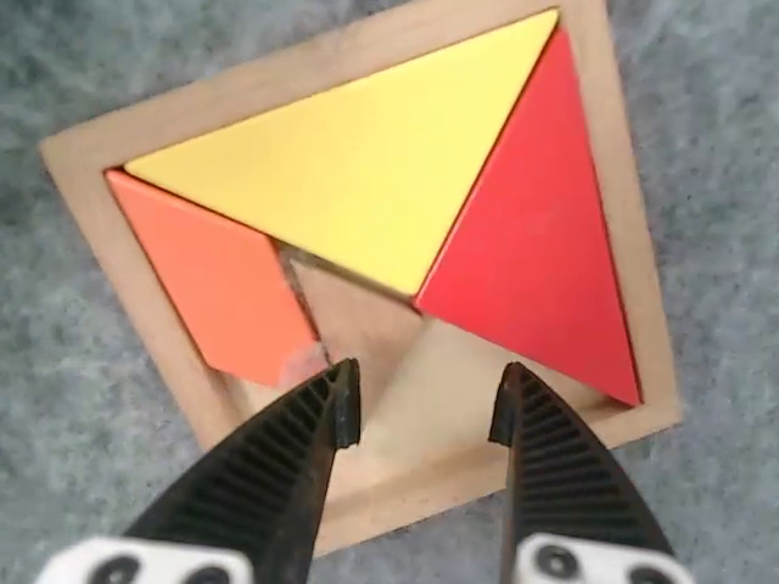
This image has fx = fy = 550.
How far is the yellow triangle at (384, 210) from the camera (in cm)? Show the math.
True size ≈ 5.1 cm
Endpoints: (340, 86), (414, 292)
Size in the image = sqrt((414 - 340)^2 + (292 - 86)^2) = 219 px
Distance = focal length * true size / size in the image = 550 * 5.1 / 219 = 12.8 cm
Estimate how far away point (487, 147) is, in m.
0.128
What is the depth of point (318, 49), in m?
0.120
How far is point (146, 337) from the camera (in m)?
0.135
